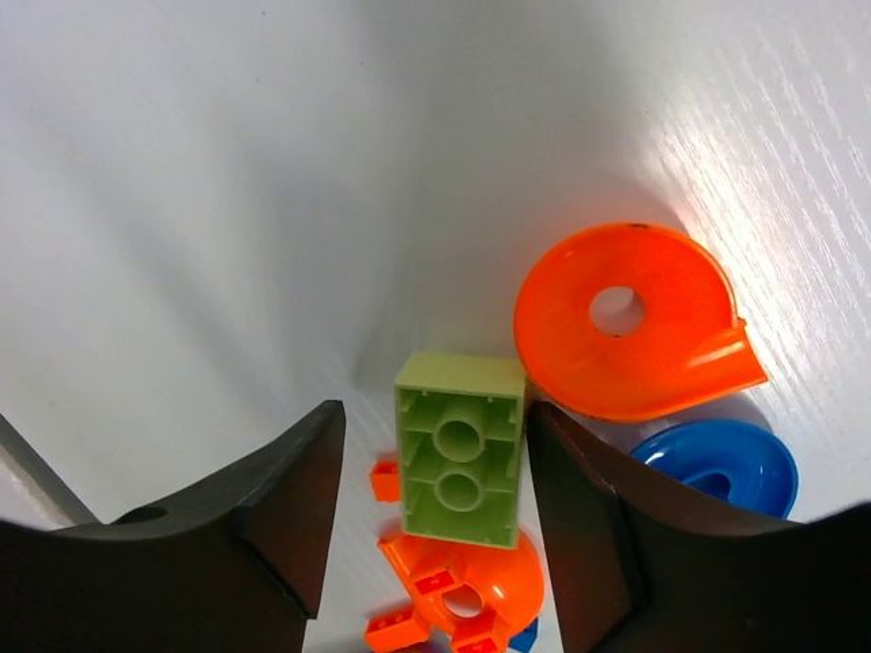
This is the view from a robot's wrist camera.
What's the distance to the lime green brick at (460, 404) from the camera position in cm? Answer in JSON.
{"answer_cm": 13.1}
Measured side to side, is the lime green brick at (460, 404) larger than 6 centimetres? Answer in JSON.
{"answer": false}
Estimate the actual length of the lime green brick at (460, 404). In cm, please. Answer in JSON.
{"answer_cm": 4.9}
